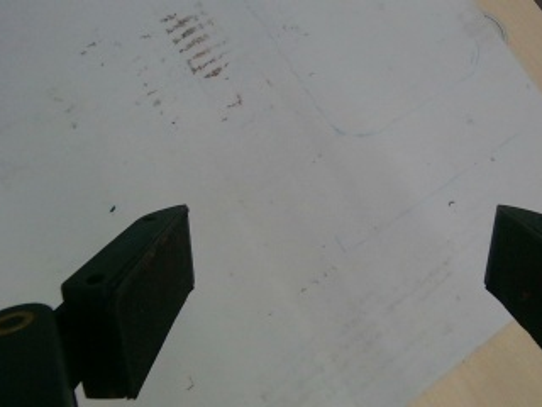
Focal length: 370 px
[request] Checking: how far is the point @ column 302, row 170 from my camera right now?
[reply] 308 mm
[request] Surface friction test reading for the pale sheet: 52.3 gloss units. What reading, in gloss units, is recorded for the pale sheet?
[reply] 52.3 gloss units.
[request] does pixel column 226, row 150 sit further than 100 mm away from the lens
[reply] yes
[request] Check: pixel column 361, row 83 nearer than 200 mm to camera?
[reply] no
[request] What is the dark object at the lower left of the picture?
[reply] A gripper finger.
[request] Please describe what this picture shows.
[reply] The picture shows two dark gripper fingers above a scuffed, pale surface with brown marks and faint lines, with light wood-coloured areas visible at two corners.
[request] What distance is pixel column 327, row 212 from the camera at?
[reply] 301 mm
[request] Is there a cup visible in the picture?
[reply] No, there is not.
